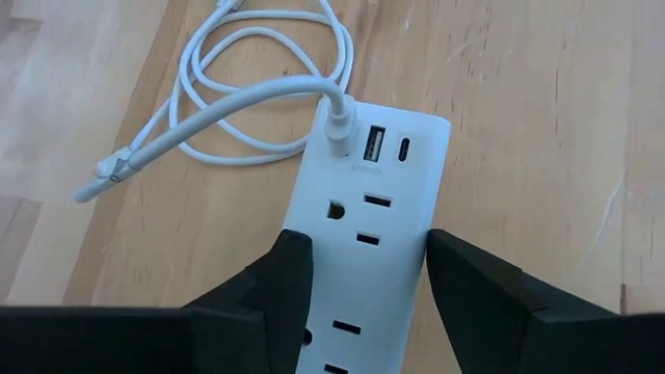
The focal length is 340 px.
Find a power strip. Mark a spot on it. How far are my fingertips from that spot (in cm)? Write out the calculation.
Where the fingertips would meet: at (367, 249), depth ≈ 11.0 cm
Power strip: at (364, 198), depth ≈ 10.0 cm
Ahead = object depth − fingertip depth = 10.0 − 11.0 = -1.0 cm
Right of the fingertips ≈ -0.2 cm
Down from the fingertips ≈ -1.7 cm
Distance = √(ahead² + right² + down²) = √((-1.0)² + (-0.2)² + (-1.7)²) = 2.0 cm
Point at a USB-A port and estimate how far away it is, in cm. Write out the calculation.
Location: (377, 131)
Opposite edges: (370, 160), (378, 127)
Span in pixels = √((378 − 370)² + (160 − 127)²) = 34 px
Physical span ≈ 1.0 cm
Distance = focal length × physical span ÷ span in pixels = 340 × 1.0 ÷ 34 = 10.0 cm
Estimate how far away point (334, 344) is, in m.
0.096
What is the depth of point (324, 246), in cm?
9.9
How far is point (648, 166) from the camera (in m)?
0.139
